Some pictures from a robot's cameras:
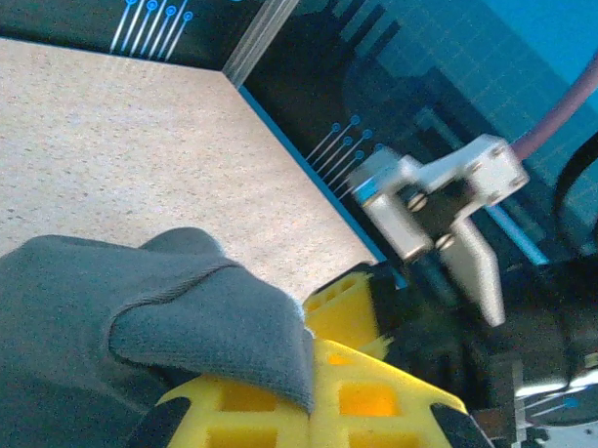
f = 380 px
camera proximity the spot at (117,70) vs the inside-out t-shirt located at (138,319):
the inside-out t-shirt located at (138,319)
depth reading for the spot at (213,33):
0.72 m
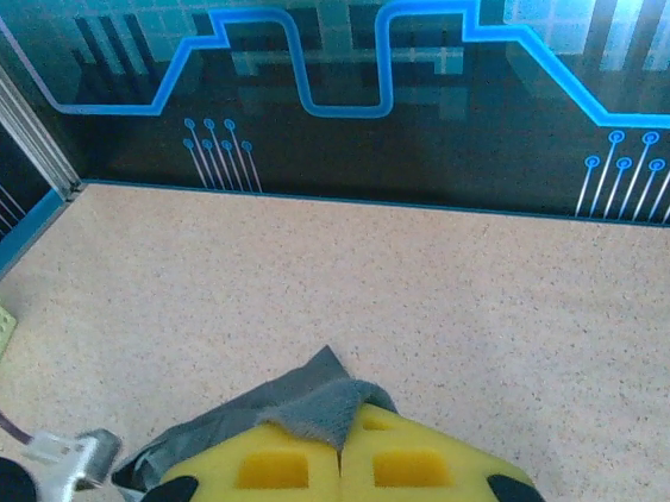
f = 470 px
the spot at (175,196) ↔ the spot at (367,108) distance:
0.39 m
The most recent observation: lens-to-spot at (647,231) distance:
0.62 m
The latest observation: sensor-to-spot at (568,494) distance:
0.43 m
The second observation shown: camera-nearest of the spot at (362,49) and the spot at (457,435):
the spot at (457,435)
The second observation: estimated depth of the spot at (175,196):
0.83 m
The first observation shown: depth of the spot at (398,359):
0.15 m
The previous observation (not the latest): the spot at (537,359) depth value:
0.16 m
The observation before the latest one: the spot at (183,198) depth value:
0.49 m
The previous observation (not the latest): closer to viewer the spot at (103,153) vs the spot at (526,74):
the spot at (103,153)
